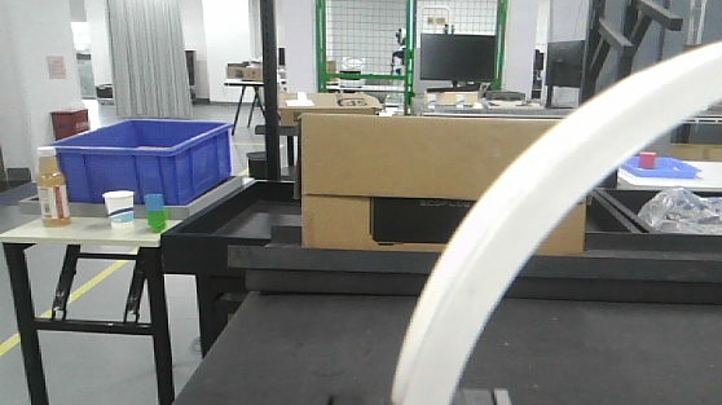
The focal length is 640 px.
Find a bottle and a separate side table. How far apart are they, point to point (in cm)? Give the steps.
Bottle: pixel (52, 188), depth ≈ 146.0 cm
Separate side table: pixel (78, 229), depth ≈ 147.8 cm
Offset across the image ≈ 10.5 cm
Depth offset = 147.8 - 146.0 = 1.8 cm
Straight-line distance = sqrt(offset across the image^2 + depth offset^2) = sqrt(10.5^2 + 1.8^2) = 10.7 cm
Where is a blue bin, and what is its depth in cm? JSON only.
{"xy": [144, 152], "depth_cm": 153.1}
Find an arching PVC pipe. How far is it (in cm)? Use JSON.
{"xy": [518, 218], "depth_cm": 8.4}
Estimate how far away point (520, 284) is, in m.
1.024
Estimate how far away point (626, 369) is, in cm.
82.5
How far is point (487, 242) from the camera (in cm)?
8.4
